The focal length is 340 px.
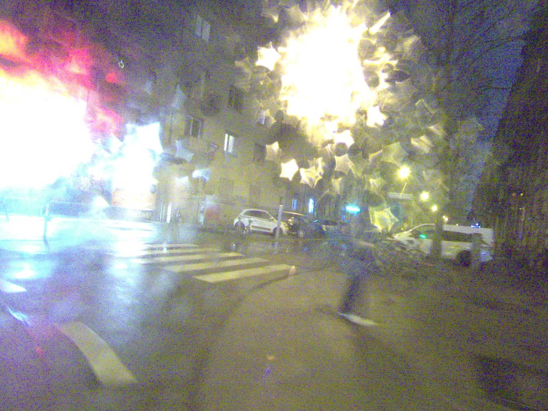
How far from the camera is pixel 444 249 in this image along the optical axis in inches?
587

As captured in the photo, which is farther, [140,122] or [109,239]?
[140,122]

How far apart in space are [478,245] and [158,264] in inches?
670

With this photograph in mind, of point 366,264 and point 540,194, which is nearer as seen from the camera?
point 366,264

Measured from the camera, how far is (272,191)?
105 ft

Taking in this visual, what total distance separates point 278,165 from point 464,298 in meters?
26.4

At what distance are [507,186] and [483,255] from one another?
23800 millimetres

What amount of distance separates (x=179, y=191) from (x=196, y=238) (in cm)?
841

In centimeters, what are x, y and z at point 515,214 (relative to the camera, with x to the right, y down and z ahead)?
(2051, 74, 2746)

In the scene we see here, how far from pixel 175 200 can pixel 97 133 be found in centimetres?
588

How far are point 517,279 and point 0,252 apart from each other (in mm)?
19306

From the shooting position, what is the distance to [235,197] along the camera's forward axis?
26.9 metres

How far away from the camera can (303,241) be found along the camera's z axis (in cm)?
2407

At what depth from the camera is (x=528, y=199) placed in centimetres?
2164

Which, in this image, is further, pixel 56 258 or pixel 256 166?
pixel 256 166

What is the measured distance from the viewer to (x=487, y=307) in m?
6.54

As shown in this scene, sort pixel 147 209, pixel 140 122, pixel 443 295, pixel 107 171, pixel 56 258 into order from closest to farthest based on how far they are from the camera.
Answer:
pixel 443 295 < pixel 56 258 < pixel 107 171 < pixel 147 209 < pixel 140 122

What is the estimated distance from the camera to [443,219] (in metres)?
14.1

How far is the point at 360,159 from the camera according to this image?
55923mm

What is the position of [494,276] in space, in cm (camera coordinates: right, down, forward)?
(777, 242, 1140)

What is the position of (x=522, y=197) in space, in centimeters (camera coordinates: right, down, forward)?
(1681, -52, 2184)

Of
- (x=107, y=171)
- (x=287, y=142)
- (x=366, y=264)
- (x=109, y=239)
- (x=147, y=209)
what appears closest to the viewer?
(x=366, y=264)

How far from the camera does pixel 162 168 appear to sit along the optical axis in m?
20.4
